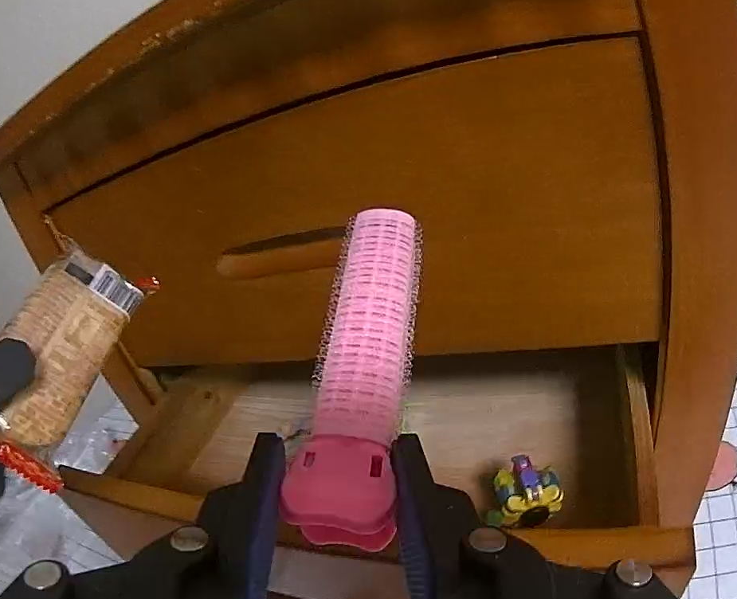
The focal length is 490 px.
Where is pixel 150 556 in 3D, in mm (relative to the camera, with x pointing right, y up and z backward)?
(-36, -43, -68)

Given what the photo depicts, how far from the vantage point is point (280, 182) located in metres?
0.24

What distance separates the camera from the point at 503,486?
262 mm

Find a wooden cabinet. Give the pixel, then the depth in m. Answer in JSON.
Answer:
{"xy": [697, 156], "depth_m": 0.165}

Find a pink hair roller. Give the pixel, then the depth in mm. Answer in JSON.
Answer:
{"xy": [370, 331], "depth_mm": 137}

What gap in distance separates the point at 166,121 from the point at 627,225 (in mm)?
237

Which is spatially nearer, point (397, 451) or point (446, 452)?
point (397, 451)

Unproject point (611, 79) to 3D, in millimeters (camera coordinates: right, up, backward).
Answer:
(99, 89, -166)

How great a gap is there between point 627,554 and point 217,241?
0.850ft

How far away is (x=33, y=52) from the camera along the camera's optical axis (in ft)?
2.10

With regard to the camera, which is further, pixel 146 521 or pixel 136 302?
pixel 146 521

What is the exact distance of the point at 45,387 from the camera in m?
0.15

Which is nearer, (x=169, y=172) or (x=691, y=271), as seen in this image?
(x=691, y=271)

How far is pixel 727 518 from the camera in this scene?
1.156ft

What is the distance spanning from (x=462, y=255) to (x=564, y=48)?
11.0cm

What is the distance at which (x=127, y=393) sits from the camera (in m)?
0.40

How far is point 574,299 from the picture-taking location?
227 mm

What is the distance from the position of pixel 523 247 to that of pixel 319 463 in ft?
0.50

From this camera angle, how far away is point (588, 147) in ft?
0.61

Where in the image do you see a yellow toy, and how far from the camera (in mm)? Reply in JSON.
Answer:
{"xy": [526, 491], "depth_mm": 248}
